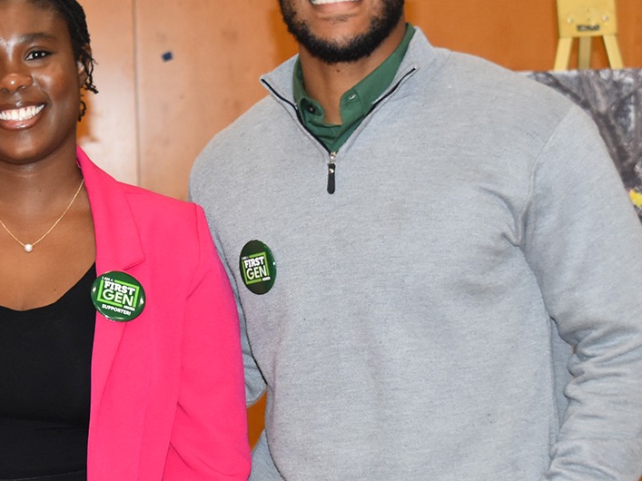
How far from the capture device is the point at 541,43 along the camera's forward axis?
5934 mm

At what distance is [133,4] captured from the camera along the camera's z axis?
18.4 ft

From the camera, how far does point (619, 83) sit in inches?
170

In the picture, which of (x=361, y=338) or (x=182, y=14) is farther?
(x=182, y=14)

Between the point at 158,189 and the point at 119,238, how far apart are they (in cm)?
395

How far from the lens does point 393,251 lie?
1692 mm

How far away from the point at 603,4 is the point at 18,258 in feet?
10.6

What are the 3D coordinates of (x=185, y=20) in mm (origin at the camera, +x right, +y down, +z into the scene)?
(-658, -1071, 5639)

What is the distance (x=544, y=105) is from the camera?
1.77 m

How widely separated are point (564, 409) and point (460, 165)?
40cm

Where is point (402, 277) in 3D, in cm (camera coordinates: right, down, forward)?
(11, 5, 169)

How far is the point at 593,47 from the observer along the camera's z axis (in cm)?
619

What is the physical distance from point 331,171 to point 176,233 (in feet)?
0.82

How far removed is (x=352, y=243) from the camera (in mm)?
1709

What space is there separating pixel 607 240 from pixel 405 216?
273mm

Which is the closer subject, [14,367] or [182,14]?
[14,367]

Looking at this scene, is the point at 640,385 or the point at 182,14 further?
the point at 182,14

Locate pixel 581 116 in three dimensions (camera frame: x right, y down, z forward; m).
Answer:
(0.37, -0.18, 1.77)

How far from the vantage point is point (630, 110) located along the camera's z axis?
14.2ft

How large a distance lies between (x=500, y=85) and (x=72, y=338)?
0.73 meters

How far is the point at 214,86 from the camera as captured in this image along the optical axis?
18.7 ft
